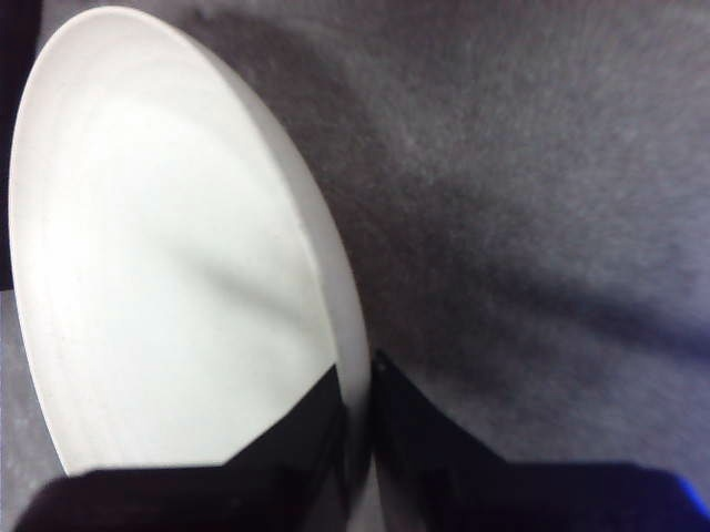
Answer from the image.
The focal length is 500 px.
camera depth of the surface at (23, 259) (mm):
224
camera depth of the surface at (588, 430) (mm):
153
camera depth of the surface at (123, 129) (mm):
184
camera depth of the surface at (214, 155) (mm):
163
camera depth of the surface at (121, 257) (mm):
208
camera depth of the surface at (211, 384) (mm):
188
